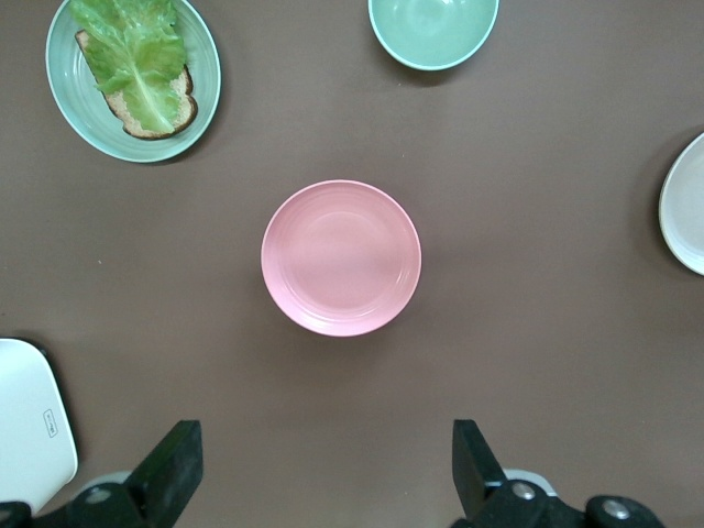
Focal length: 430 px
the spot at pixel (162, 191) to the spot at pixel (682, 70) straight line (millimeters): 643
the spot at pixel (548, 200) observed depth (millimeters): 531
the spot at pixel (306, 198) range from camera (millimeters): 524
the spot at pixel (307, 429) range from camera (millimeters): 608
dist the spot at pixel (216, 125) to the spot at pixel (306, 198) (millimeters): 141
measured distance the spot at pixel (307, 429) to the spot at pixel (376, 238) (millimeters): 293
